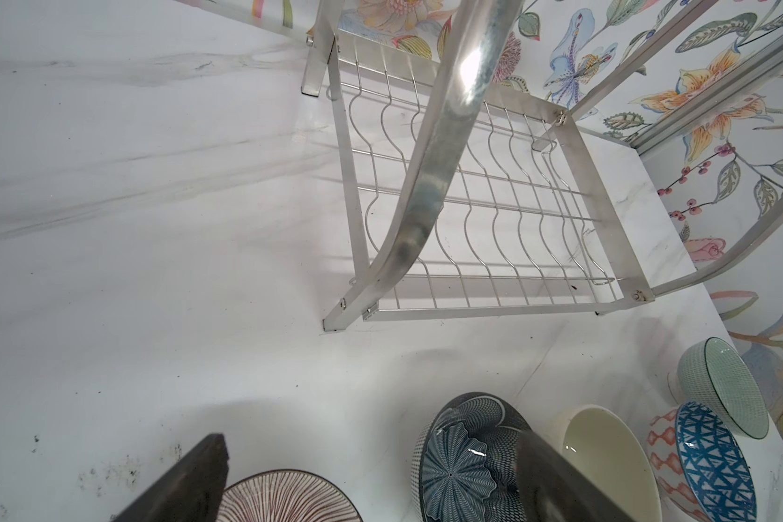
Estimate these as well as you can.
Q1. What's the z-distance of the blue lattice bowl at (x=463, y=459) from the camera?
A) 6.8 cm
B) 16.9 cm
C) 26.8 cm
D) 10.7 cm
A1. C)

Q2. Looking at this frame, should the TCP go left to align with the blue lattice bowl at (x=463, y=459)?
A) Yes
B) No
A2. B)

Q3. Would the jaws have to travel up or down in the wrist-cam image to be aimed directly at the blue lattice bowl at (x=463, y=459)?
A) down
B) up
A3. A)

